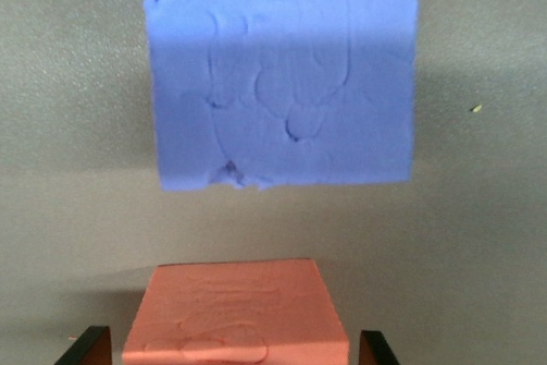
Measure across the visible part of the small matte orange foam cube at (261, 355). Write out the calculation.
True span ≈ 6.1 cm
Endpoints: (123, 355), (347, 355)
Span in pixels = 347 - 123 = 224 px
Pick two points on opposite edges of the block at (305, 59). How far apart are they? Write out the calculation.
True span ≈ 6.0 cm
Endpoints: (150, 59), (413, 59)
Span in pixels = 413 - 150 = 263 px
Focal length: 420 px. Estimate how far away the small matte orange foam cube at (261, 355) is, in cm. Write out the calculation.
Depth = focal length × true span / span in pixels = 420 × 6.1 / 224 = 11.4 cm
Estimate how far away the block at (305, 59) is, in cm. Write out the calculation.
Depth = focal length × true span / span in pixels = 420 × 6.0 / 263 = 9.6 cm
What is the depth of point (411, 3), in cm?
9.4
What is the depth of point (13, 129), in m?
0.151
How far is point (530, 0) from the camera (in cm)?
15.1
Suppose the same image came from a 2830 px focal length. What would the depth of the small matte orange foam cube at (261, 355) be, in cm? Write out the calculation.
Depth = focal length × true span / span in pixels = 2830 × 6.1 / 224 = 77.1 cm
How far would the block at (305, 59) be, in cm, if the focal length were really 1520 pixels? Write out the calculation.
Depth = focal length × true span / span in pixels = 1520 × 6.0 / 263 = 34.7 cm
